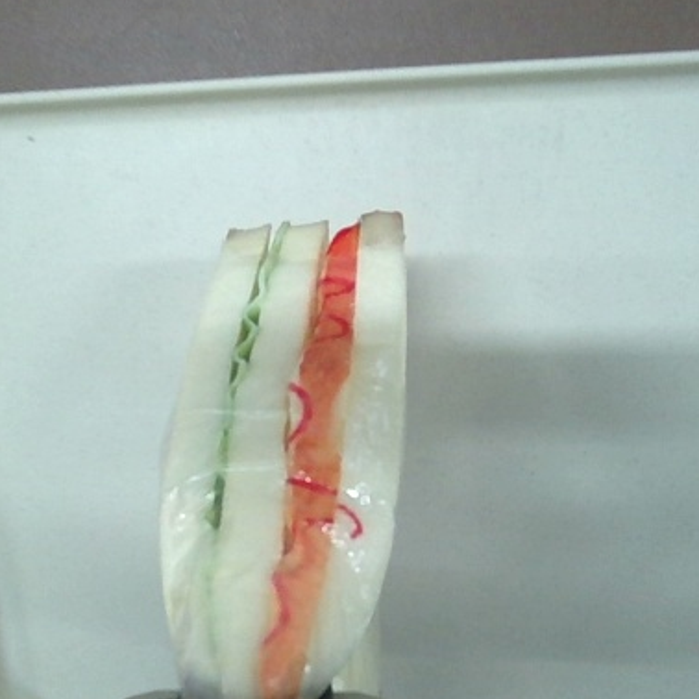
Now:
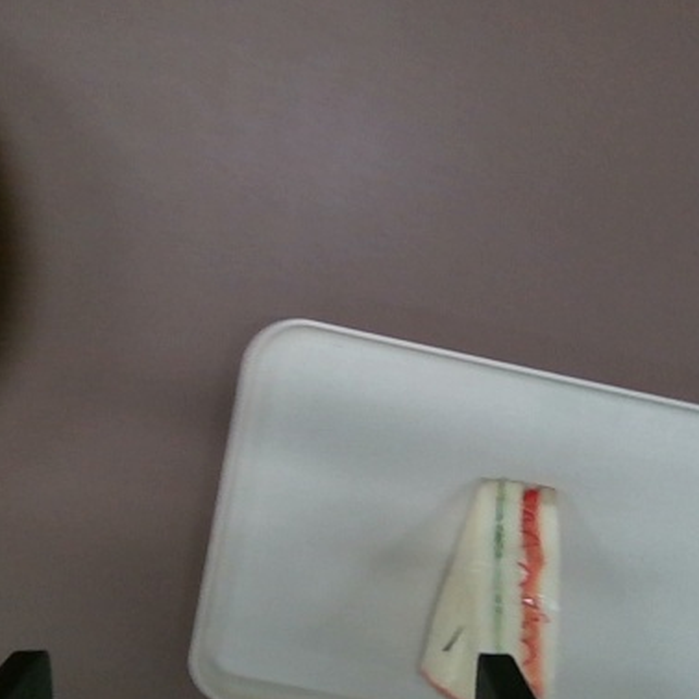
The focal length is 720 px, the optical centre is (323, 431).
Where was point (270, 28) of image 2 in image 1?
out of view
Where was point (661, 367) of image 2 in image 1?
[612, 16]
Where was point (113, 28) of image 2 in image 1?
out of view
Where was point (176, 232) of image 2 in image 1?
out of view
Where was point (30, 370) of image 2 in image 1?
out of view
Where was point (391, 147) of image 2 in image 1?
out of view
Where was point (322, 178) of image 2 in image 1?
out of view
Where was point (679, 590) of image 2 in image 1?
out of view
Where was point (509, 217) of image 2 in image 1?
out of view
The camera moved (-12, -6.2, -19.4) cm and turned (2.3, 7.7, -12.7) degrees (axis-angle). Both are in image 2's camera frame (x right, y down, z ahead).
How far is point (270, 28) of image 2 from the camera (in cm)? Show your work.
In image 1: out of view, so can't triangulate
Estimated depth ≈ 39.6 cm
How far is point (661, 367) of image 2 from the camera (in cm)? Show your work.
In image 1: (612, 16)
Lens distortion: small
Without the rotation = (612, 16) rotated by (-2.3, -7.7, 12.7) degrees = (575, 130)
Parallax in y = 130 − 367 = -237 px
Pixels from centre = 130 − 431 = -301 px
Depth = (focal length × move down − pixels from centre × move ahead) / parallax = (720 × (-6.2) − (-301) × (-19.4)) / (-237) = (-4464 − 5839.4) / (-237) = -10303.4 / (-237) = 43.5 cm
